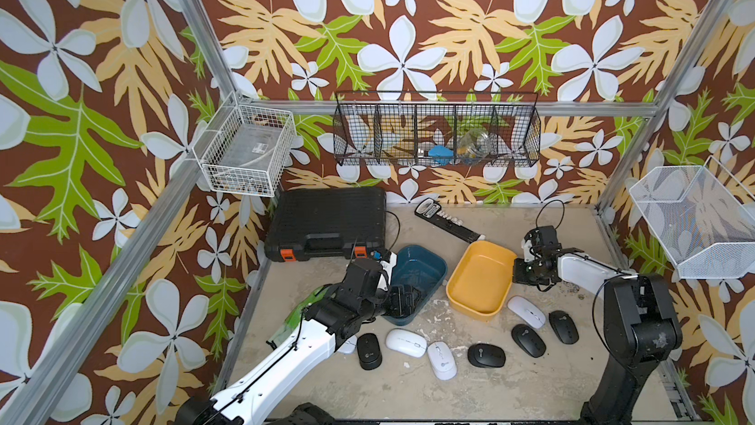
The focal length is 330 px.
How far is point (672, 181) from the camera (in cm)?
93.6
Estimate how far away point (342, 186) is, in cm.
120.5
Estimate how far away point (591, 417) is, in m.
0.658
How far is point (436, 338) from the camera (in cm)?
91.4
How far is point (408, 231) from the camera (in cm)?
116.4
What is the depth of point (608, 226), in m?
1.233
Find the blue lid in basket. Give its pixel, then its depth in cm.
(442, 155), 95.4 cm
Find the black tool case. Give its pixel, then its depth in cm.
(312, 222), 108.9 cm
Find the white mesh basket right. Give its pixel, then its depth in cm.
(700, 217), 82.1 cm
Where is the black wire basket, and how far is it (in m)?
(402, 128), 0.988 m
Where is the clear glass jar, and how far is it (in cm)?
(473, 148), 89.1 cm
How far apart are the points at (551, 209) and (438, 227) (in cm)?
43.0
